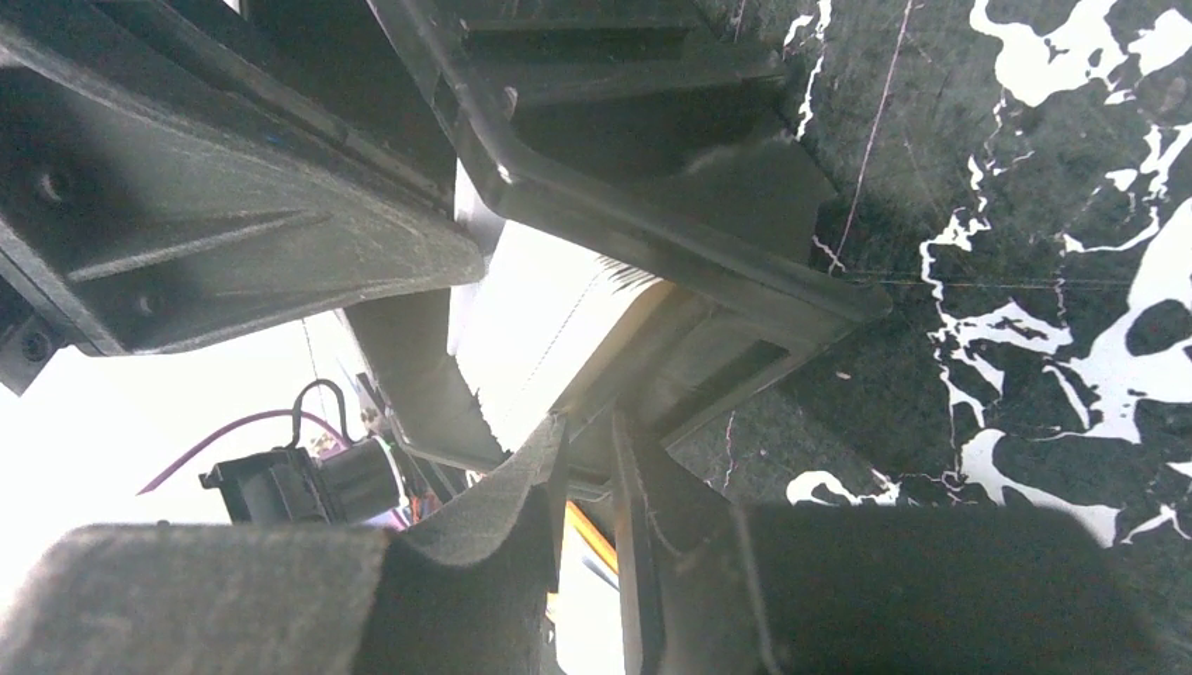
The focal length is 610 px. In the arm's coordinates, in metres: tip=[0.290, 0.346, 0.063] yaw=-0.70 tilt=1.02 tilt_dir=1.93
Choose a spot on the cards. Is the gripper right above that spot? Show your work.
Cards: pixel (541, 331)
Going straight down, the gripper lands at: (589, 421)
Gap right in the picture ≈ -0.001 m
Gap up in the picture ≈ 0.027 m
Picture right, in the arm's axes = (cos(yaw), sin(yaw)) = (cos(-0.70), sin(-0.70)) = (0.765, -0.644)
Picture up, in the arm's axes = (-sin(yaw), cos(yaw)) = (0.644, 0.765)
Move = gap right * picture right + gap up * picture up = -0.001 * (0.765, -0.644) + 0.027 * (0.644, 0.765) = (0.017, 0.021) m
New position = tip + move = (0.290, 0.346) + (0.017, 0.021) = (0.307, 0.367) m
Length of the move = sqrt(0.017^2 + 0.021^2) = 0.027 m
Lined up (within 0.02 m)? 0.027 >= 0.02, so no
